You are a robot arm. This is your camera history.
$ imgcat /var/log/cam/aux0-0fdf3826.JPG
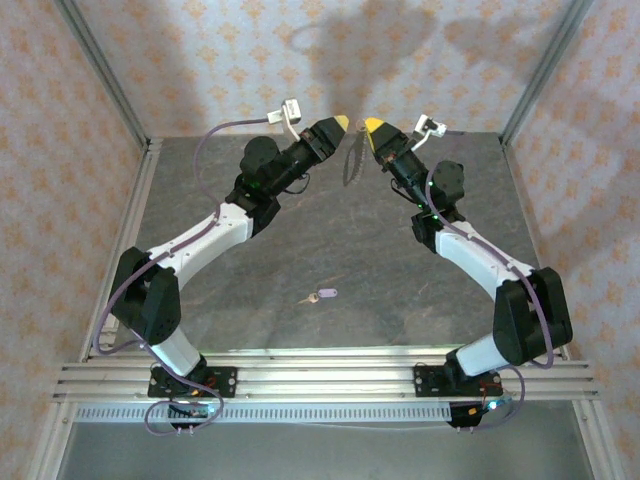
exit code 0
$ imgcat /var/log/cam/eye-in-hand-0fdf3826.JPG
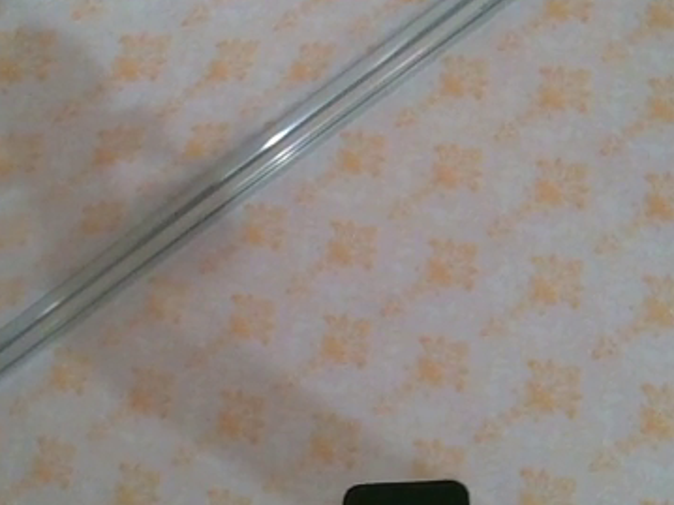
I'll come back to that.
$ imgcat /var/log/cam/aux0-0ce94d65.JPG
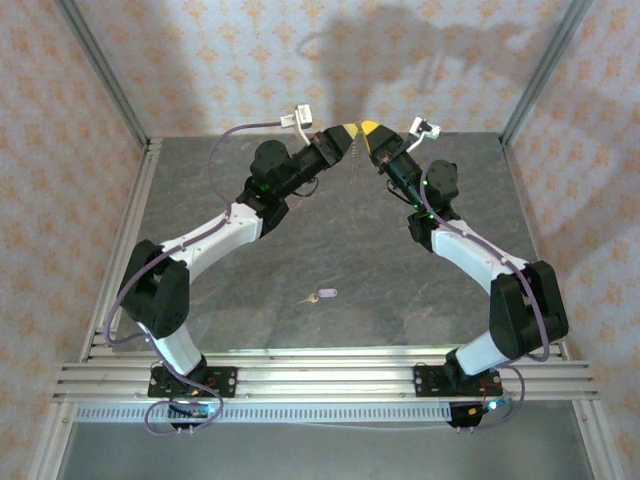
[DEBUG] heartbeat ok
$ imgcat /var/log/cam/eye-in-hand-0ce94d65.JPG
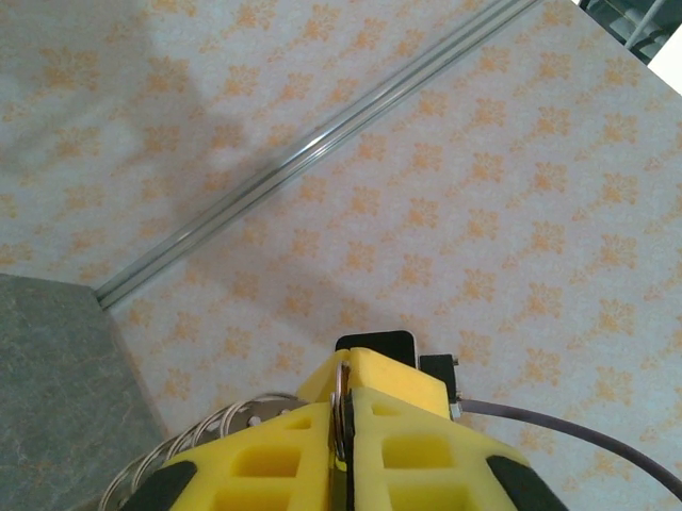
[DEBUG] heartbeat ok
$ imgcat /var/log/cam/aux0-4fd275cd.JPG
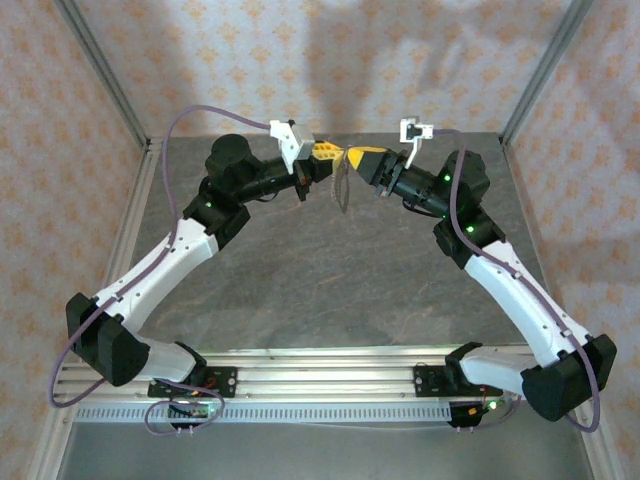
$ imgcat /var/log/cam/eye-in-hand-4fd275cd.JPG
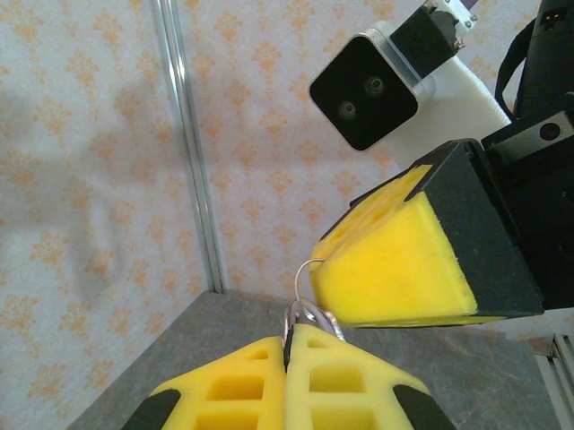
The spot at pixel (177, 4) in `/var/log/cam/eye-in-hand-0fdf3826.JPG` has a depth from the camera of 53.7 centimetres.
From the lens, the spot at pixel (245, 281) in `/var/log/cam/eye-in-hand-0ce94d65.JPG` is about 70.6 centimetres away.
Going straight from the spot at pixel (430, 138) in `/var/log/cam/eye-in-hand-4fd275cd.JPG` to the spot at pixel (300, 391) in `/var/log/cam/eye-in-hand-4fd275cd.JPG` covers 13.7 centimetres.
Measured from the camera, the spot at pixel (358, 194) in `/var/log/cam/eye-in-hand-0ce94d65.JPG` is 69.5 centimetres away.
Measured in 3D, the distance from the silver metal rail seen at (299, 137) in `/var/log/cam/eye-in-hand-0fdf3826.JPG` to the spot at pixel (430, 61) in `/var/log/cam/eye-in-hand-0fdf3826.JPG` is 15.2 centimetres.
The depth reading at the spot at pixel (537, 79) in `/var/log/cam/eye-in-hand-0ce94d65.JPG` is 66.9 centimetres.
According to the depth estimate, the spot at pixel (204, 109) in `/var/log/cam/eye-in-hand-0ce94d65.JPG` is 52.1 centimetres from the camera.
